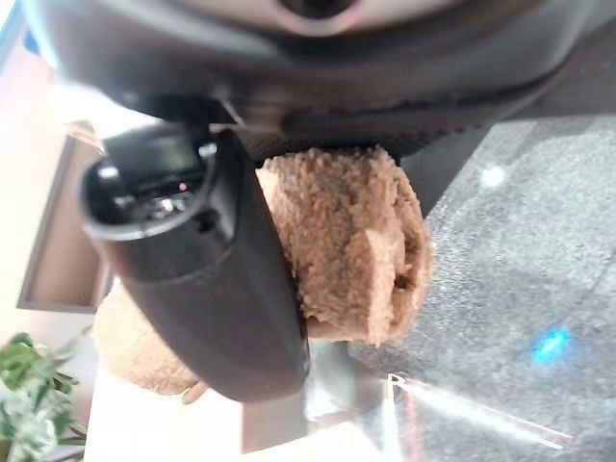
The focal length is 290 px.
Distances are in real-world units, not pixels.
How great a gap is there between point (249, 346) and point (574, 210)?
0.509 meters

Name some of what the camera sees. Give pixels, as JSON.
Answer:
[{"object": "cloth", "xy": [356, 242]}]

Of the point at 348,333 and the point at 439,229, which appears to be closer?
the point at 348,333

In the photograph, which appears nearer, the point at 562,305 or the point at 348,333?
the point at 348,333

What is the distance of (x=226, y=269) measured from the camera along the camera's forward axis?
0.059 m

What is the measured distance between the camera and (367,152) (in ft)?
0.232

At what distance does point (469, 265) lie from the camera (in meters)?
0.485

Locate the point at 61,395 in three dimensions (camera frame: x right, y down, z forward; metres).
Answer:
(-0.803, 0.509, 0.954)

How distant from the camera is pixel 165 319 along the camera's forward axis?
66mm

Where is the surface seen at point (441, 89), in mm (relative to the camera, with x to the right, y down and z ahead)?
(24, -27, 52)

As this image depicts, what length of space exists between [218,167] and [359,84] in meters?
0.029

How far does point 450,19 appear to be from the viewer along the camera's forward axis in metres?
0.041

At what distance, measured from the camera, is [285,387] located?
94 millimetres

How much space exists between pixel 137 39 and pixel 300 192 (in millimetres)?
44

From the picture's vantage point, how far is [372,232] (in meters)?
0.069

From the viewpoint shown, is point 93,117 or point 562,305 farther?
point 562,305

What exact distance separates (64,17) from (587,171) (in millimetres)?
558

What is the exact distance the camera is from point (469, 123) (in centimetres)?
5.9
